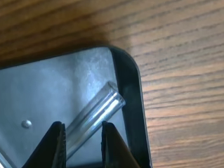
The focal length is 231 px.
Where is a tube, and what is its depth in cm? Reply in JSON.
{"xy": [97, 111], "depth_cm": 18.6}
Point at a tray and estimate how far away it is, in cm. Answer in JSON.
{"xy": [138, 112], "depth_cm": 17.0}
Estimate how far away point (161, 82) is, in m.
0.182
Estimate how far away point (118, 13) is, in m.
0.164
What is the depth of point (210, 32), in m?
0.169
